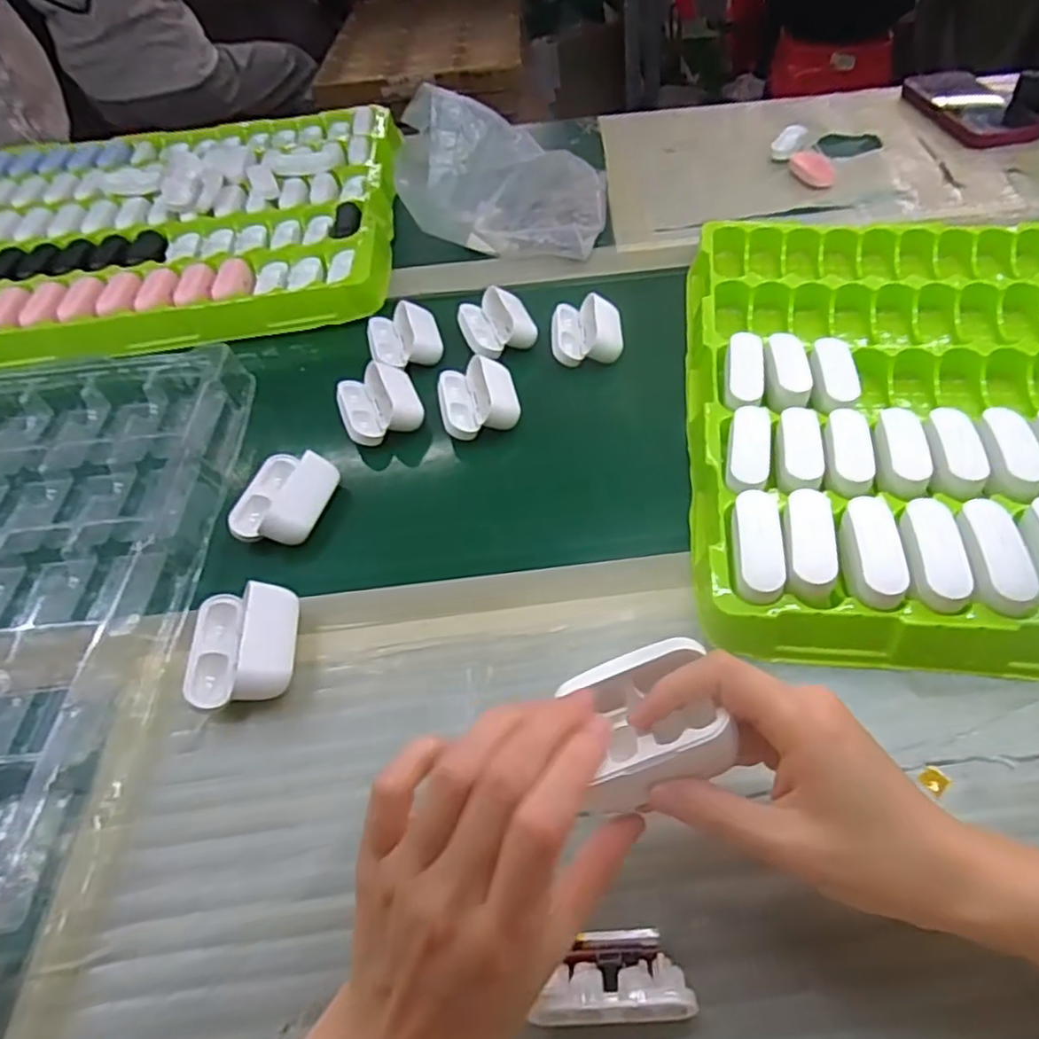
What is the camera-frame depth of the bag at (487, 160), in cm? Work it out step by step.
Edges: (401, 115), (605, 226)
Physical size across the view ≈ 19.8 cm
Size in pixels = √((605 − 401)² + (226 − 115)²) = 232 px
Focal length ≈ 650 px
Distance = focal length × physical size / size in pixels = 650 × 19.8 / 232 = 55.5 cm
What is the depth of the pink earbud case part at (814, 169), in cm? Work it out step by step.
Edges: (788, 168), (834, 168)
Physical size across the view ≈ 4.5 cm
Size in pixels = 834 − 788 = 46 px
Distance = focal length × physical size / size in pixels = 650 × 4.5 / 46 = 63.6 cm
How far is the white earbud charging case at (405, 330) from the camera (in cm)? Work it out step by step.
Edges: (367, 336), (441, 336)
Physical size across the view ≈ 5.8 cm
Size in pixels = 441 − 367 = 74 px
Distance = focal length × physical size / size in pixels = 650 × 5.8 / 74 = 50.9 cm
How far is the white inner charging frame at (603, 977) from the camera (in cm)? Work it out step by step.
Edges: (529, 1015), (698, 1008)
Physical size across the view ≈ 6.6 cm
Size in pixels = √((698 − 529)² + (1015 − 1008)²) = 169 px
Distance = focal length × physical size / size in pixels = 650 × 6.6 / 169 = 25.4 cm
